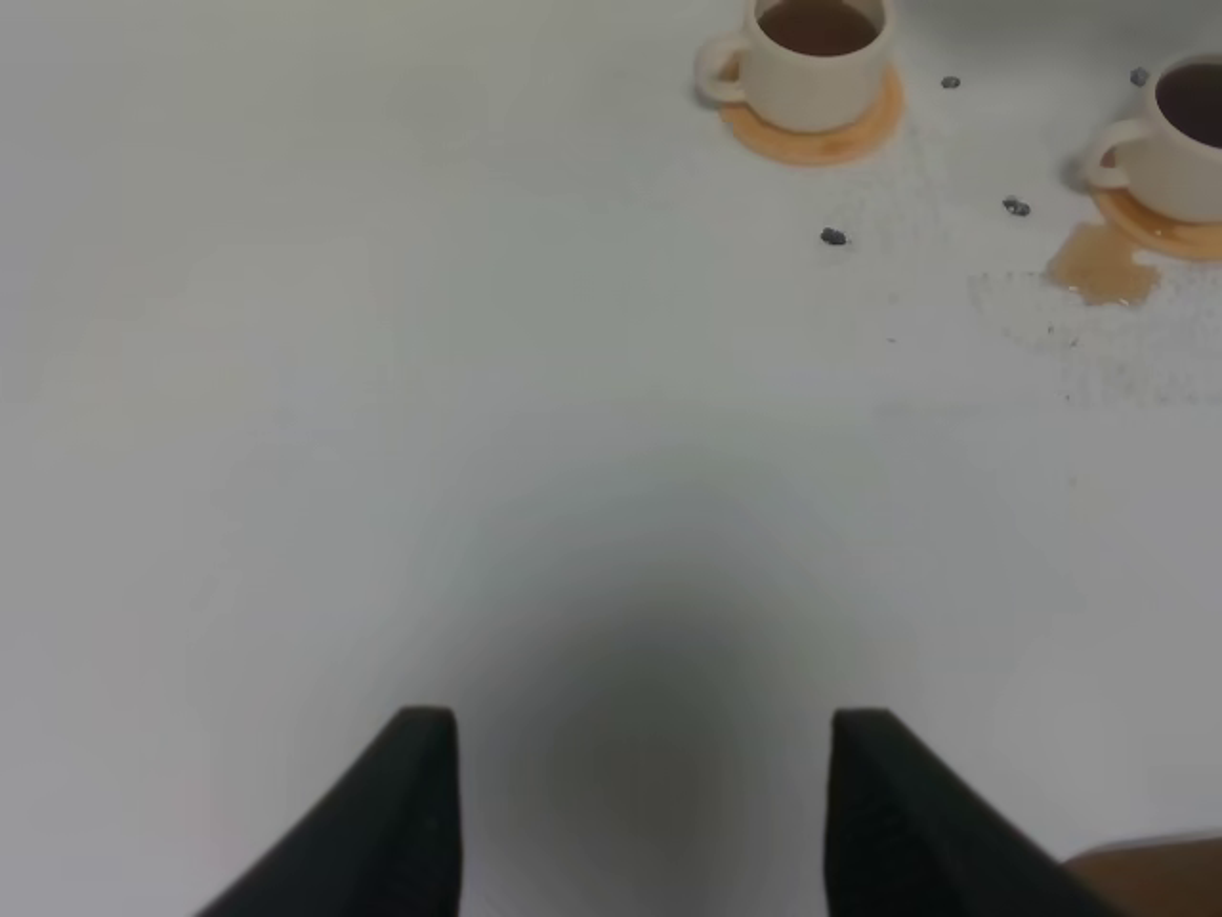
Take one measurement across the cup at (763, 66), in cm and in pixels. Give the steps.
Real span ~ 7.4 cm
Opposite edges: (695, 66), (886, 66)
Span in the image = 886 - 695 = 191 px
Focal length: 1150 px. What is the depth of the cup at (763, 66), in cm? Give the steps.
Distance = focal length * real span / span in the image = 1150 * 7.4 / 191 = 44.6 cm
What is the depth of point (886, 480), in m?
0.385
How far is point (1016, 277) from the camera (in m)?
0.427
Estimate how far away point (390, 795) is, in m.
0.098
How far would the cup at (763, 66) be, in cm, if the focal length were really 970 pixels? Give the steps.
Distance = focal length * real span / span in the image = 970 * 7.4 / 191 = 37.6 cm
